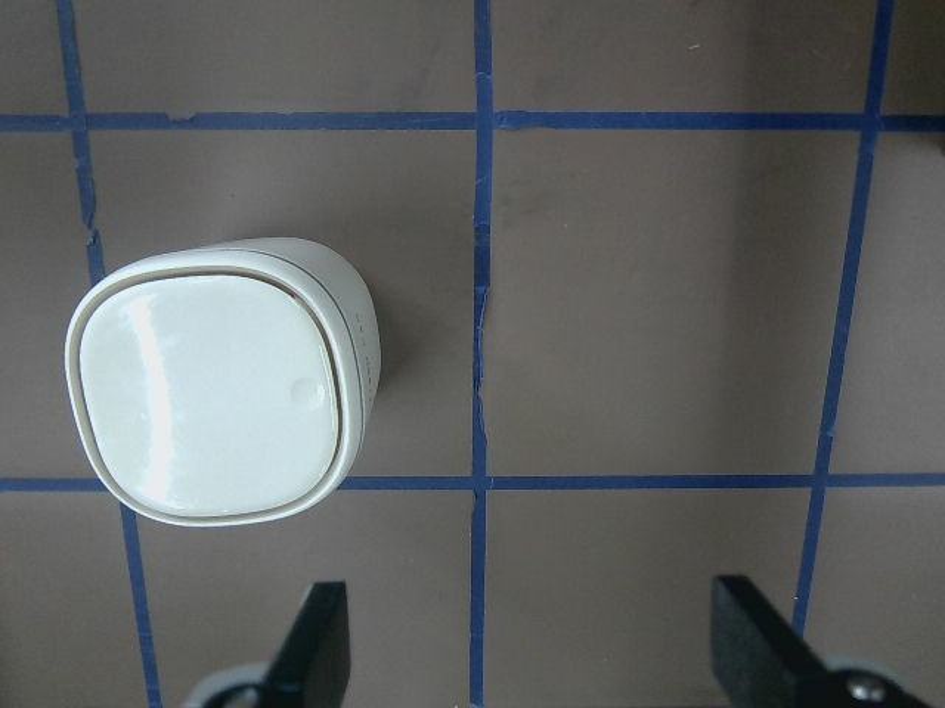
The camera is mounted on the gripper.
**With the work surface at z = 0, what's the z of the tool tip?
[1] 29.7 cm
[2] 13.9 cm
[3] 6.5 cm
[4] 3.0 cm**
[1]

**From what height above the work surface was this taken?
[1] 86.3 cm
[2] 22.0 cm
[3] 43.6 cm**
[3]

